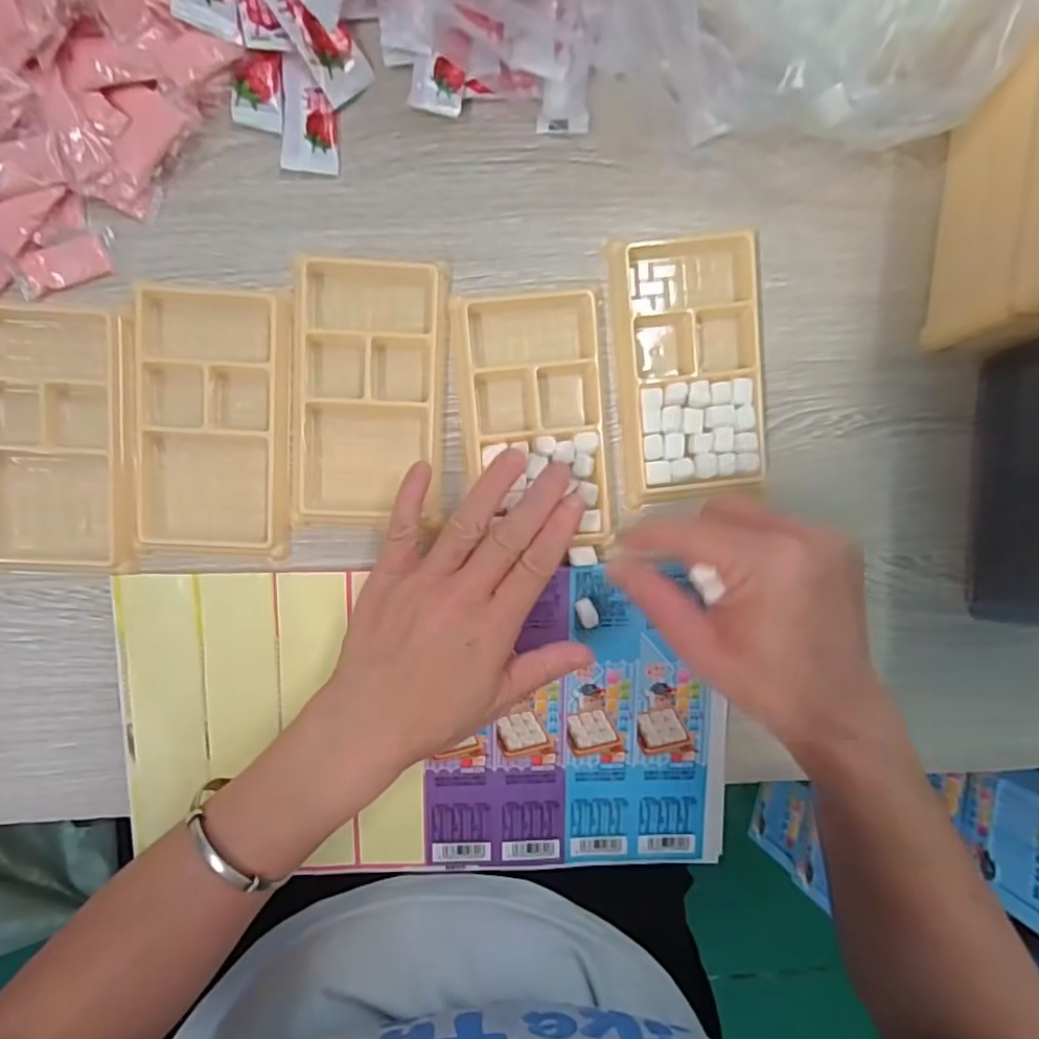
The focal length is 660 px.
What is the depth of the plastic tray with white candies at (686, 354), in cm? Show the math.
Endpoints: (680, 238), (698, 496)
Actual span ≈ 13.8 cm
Span in the image = √((698 - 680)² + (496 - 238)²) = 259 px
Depth = focal length · actual span / span in the image = 660 · 13.8 / 259 = 35.2 cm
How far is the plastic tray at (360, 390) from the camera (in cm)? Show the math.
Endpoints: (375, 259), (366, 527)
Actual span ≈ 14.0 cm
Span in the image = √((375 - 366)² + (527 - 259)²) = 268 px
Depth = focal length · actual span / span in the image = 660 · 14.0 / 268 = 34.5 cm
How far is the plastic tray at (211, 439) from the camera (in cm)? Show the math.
Endpoints: (211, 289), (211, 552)
Actual span ≈ 13.6 cm
Span in the image = 552 - 289 = 263 px
Depth = focal length · actual span / span in the image = 660 · 13.6 / 263 = 34.1 cm
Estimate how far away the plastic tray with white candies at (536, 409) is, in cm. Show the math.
Endpoints: (565, 289), (583, 549)
Actual span ≈ 13.8 cm
Span in the image = √((583 - 565)² + (549 - 289)²) = 261 px
Depth = focal length · actual span / span in the image = 660 · 13.8 / 261 = 34.9 cm
